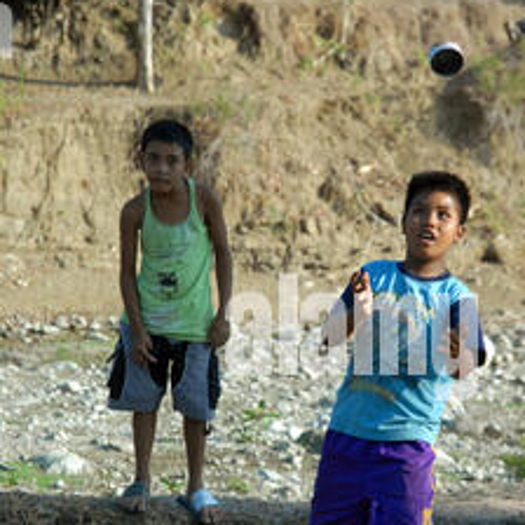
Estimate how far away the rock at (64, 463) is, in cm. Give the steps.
Edge pixels: (33, 461), (88, 465)
Actual span ≈ 28.0 cm
Span in the image = √((88 − 33)² + (465 − 461)²) = 55 px
Focal length ≈ 2570 px
Distance = focal length × actual span ÷ span in the image = 2570 × 28.0 ÷ 55 = 1308.4 cm
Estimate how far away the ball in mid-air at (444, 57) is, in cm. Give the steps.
Edge pixels: (428, 59), (464, 59)
Actual span ≈ 12.9 cm
Span in the image = 464 − 428 = 36 px
Distance = focal length × actual span ÷ span in the image = 2570 × 12.9 ÷ 36 = 920.9 cm
